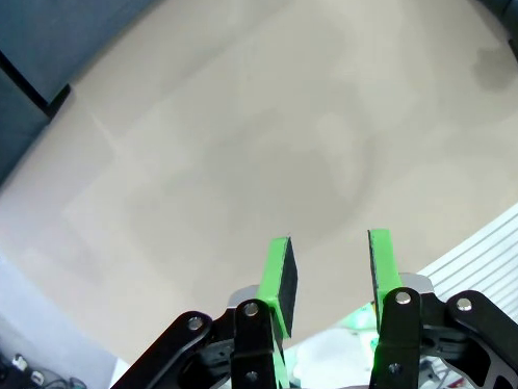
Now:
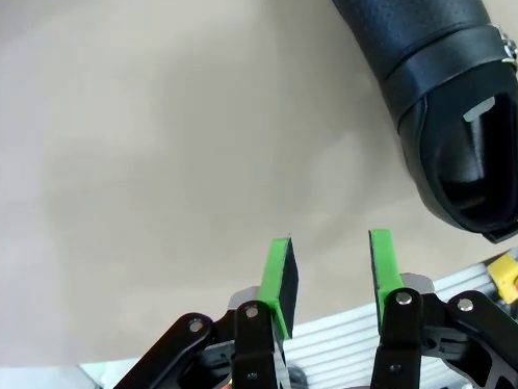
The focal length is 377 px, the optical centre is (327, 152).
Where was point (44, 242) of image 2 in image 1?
[260, 230]
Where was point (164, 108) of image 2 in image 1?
[351, 81]
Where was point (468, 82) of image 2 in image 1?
out of view
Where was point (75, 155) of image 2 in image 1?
[284, 141]
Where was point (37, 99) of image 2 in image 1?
[241, 107]
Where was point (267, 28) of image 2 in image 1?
[407, 4]
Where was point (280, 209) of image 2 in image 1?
[448, 133]
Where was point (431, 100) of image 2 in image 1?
out of view
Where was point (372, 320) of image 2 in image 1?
[517, 234]
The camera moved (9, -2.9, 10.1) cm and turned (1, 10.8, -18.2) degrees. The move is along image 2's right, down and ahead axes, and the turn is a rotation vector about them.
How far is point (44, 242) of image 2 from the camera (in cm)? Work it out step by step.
Same point in image 1: (260, 230)
Lens distortion: too large to triangulate
Depth by eye: about 26.2 cm
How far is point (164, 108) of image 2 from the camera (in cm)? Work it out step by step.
Same point in image 1: (351, 81)
Lens distortion: too large to triangulate
Depth by eye: about 24.4 cm
